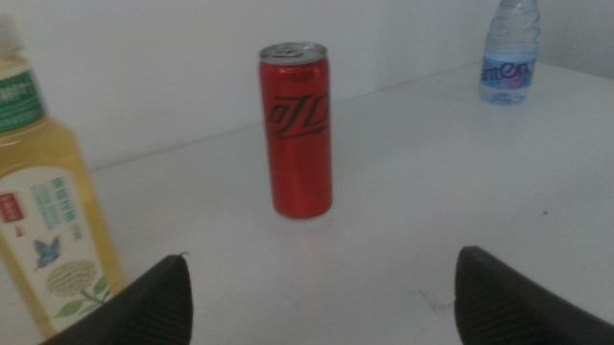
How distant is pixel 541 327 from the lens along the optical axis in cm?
7.9

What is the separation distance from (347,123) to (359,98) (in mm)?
86

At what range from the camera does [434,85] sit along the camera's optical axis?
67.3 cm

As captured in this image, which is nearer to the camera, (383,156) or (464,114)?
(383,156)

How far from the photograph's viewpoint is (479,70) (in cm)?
71.4

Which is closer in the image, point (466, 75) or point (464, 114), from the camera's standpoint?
point (464, 114)

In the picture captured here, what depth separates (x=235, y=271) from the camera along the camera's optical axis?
1.130 ft

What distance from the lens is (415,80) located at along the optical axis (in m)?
0.696

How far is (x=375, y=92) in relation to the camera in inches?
26.40

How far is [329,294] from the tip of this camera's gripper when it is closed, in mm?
205

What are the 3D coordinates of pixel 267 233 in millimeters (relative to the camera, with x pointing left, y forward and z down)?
(36, 384, 54)

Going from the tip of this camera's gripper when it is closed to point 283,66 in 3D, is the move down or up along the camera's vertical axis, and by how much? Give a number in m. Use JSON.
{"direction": "up", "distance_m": 0.108}

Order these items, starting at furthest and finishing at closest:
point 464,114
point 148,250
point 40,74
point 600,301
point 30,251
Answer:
1. point 464,114
2. point 40,74
3. point 148,250
4. point 600,301
5. point 30,251

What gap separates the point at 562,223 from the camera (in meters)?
0.367

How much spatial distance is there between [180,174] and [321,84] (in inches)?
9.07

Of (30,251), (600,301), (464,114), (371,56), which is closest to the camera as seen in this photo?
(30,251)

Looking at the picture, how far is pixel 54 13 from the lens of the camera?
428mm

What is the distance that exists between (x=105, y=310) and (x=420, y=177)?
1.296 ft

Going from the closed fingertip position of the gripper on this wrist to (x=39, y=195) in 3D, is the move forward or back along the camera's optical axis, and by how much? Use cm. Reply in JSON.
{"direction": "forward", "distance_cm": 13.2}

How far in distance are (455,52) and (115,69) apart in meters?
0.520

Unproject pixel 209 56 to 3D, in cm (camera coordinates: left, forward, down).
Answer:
(11.8, 52.5, -14.0)

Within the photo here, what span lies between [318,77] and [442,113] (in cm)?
30.8

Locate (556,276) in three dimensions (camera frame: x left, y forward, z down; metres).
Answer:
(-0.180, 0.315, 0.075)

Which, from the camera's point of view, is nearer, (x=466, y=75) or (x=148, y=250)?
(x=148, y=250)

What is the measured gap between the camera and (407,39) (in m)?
0.660

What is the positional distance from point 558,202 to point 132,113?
1.499 feet

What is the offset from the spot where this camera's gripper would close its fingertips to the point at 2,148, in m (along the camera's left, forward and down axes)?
(0.170, 0.118, -0.044)
